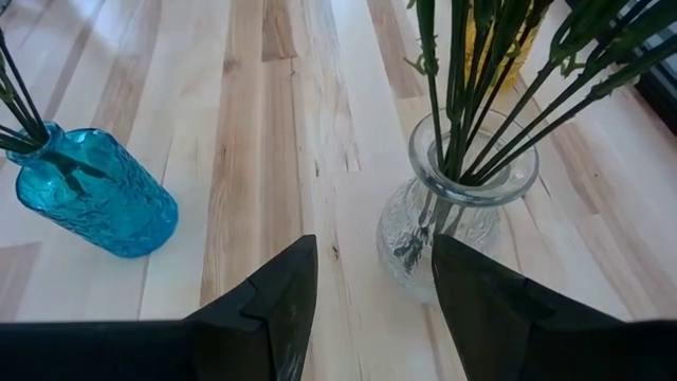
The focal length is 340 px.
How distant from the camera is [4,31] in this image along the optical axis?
453 mm

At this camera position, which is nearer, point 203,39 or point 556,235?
point 556,235

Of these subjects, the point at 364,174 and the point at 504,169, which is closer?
the point at 504,169

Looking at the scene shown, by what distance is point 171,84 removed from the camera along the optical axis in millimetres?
375

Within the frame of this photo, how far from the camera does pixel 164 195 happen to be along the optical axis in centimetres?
27.1

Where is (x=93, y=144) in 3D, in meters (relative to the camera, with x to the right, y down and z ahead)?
(-0.155, -0.031, 0.210)

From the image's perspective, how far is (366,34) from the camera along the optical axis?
0.395m

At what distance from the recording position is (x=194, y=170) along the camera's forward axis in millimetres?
310

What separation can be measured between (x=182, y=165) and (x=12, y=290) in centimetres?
15.5

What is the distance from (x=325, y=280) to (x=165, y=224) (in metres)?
0.132

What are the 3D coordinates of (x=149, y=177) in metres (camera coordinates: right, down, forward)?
(-0.146, -0.012, 0.255)

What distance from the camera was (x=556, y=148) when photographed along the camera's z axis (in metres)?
0.296

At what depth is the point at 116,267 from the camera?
0.875 ft

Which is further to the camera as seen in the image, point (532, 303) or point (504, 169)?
point (504, 169)

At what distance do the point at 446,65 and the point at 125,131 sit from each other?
33.5 centimetres

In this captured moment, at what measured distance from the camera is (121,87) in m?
0.377

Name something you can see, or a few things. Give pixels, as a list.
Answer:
- clear glass vase (450,212)

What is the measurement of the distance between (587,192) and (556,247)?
0.059 metres
